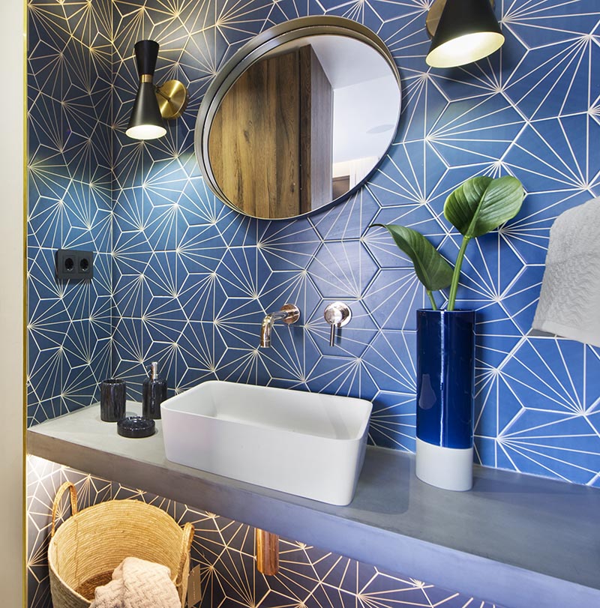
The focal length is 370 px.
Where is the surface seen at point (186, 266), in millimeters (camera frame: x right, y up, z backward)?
(-391, 129, -1258)

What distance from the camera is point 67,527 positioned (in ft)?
3.71

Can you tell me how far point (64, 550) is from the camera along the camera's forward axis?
110cm

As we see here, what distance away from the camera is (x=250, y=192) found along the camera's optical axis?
3.83ft

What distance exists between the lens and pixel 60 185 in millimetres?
1207

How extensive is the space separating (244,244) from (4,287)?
0.88 m

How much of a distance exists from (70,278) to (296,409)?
0.88 metres

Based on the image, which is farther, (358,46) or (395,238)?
(358,46)

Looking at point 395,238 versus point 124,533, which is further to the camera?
point 124,533

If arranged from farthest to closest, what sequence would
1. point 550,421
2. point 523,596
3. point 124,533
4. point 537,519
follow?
point 124,533 > point 550,421 > point 537,519 > point 523,596

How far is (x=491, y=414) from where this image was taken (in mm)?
889

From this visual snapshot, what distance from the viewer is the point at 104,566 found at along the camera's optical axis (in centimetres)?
118

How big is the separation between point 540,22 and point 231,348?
1171mm

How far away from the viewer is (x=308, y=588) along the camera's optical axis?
1.04 m

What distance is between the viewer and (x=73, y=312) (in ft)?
4.12

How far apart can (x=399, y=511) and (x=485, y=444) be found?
0.33 meters

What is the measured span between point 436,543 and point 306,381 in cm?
55

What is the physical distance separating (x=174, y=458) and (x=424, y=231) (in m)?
0.84

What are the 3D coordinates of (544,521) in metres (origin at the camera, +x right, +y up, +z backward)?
(0.46, -0.41, -0.69)

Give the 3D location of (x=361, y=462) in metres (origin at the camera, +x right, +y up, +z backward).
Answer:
(0.13, -0.34, -0.78)

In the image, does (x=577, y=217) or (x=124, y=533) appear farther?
(x=124, y=533)

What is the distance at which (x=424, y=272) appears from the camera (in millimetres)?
840

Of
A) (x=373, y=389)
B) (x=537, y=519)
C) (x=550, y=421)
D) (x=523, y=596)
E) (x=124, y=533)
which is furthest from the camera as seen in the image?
(x=124, y=533)
